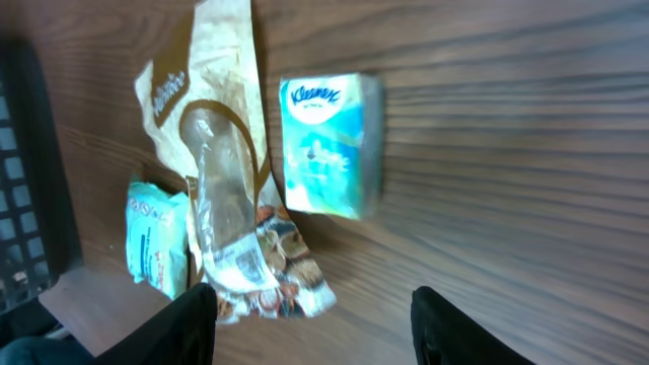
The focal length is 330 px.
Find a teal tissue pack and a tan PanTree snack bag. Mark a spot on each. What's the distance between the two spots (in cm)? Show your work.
Teal tissue pack: at (330, 104), depth: about 16.3 cm
Tan PanTree snack bag: at (197, 82), depth: about 20.0 cm
Difference across the image: about 8.3 cm
Depth difference = 20.0 - 16.3 = 3.7 cm
Total distance = sqrt(difference across the image^2 + depth difference^2) = sqrt(8.3^2 + 3.7^2) = 9.1 cm
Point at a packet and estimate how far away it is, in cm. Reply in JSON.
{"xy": [156, 209], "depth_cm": 29.9}
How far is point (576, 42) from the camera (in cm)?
13.0
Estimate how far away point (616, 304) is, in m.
0.14
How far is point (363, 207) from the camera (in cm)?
17.2
